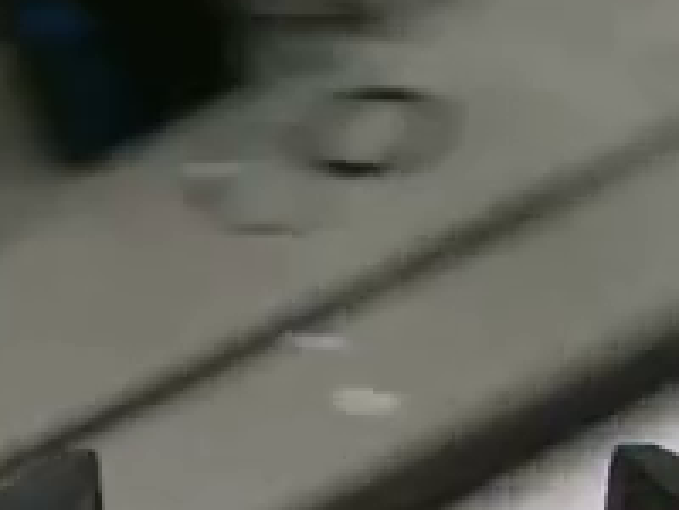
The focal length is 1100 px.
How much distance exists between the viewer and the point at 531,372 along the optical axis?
155.8cm

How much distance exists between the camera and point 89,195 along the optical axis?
2.253m

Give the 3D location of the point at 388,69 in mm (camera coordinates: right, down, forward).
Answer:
(96, -383, 2340)

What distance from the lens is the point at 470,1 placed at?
2477 millimetres

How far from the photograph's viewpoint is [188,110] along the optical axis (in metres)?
2.387

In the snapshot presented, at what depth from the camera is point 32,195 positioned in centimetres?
231.6

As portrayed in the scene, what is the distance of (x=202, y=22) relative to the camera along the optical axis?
2313mm

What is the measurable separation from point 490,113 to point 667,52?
13.40 inches

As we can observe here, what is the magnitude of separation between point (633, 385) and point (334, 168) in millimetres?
1744

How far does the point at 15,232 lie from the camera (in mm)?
2219

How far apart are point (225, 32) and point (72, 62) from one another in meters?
0.334

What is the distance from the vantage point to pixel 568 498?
1.169 ft

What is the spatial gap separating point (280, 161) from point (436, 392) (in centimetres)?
75.0

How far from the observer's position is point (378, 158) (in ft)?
6.828

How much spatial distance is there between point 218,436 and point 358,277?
14.71 inches

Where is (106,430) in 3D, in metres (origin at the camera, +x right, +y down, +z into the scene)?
(-0.366, 0.274, 1.688)

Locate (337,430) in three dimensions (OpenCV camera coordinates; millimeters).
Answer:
(-6, 251, 1567)
